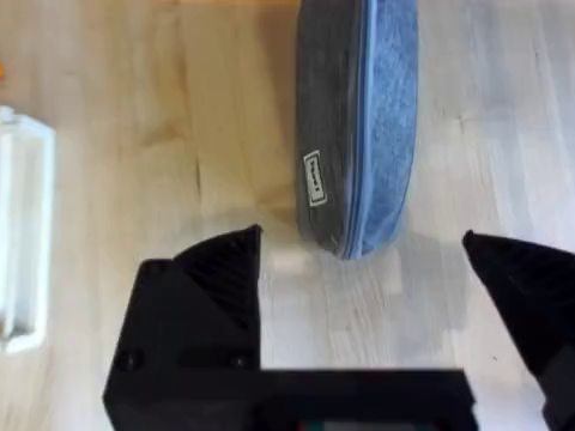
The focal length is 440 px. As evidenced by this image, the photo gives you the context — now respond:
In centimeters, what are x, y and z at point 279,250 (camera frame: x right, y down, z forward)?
(-0.6, 2.8, 34.7)

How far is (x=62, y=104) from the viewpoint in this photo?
0.369 m

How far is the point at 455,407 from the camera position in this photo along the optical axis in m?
0.087

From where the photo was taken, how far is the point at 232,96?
1.181ft

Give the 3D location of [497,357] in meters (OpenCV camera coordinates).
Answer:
(0.155, 0.105, 0.331)

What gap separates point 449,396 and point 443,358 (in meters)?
0.269

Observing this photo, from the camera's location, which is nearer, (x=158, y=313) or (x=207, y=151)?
(x=158, y=313)

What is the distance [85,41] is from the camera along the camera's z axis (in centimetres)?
37.3

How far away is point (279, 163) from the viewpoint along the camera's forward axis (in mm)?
353

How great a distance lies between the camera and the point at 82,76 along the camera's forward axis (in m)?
0.370

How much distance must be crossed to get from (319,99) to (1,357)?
13.20 inches

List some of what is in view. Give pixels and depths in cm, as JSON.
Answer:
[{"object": "bag", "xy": [357, 133], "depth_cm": 24.1}]

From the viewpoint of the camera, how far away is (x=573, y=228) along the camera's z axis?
1.104ft

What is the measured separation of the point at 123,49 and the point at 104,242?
0.166 metres

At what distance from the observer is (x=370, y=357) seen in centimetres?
33.7

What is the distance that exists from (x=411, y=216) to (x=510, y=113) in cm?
11.0

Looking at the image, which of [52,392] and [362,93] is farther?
[52,392]

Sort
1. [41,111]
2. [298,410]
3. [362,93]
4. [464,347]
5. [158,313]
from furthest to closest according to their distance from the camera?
[41,111]
[464,347]
[362,93]
[158,313]
[298,410]
